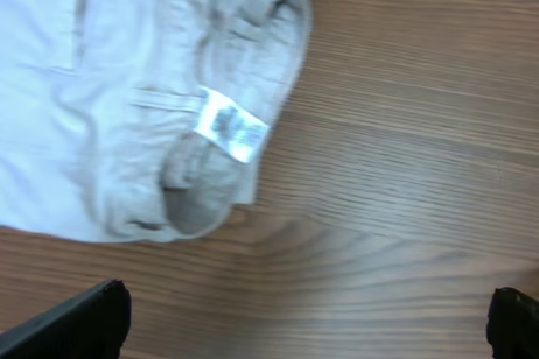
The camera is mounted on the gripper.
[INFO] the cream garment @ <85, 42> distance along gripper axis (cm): 20.7
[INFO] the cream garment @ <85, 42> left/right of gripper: left
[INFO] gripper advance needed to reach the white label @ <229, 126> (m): 0.206
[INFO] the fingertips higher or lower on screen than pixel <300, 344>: higher
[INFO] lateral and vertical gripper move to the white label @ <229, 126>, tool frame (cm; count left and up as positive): [6.3, -2.8]
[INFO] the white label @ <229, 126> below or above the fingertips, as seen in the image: above
